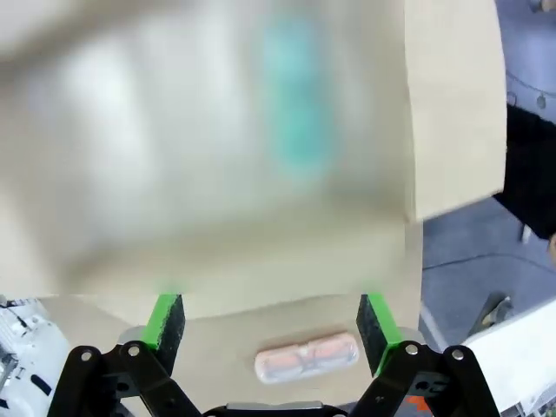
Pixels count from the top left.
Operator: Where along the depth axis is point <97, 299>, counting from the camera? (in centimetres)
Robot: 28.2 cm
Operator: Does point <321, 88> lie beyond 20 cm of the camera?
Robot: Yes
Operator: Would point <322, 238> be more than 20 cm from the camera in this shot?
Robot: Yes
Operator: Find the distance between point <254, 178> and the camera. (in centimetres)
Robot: 32.4 cm
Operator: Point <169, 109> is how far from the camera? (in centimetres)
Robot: 29.1 cm
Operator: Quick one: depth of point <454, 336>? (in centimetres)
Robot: 170.2 cm
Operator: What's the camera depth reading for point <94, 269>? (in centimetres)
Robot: 30.1 cm
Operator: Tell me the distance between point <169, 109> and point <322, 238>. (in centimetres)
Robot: 19.5 cm
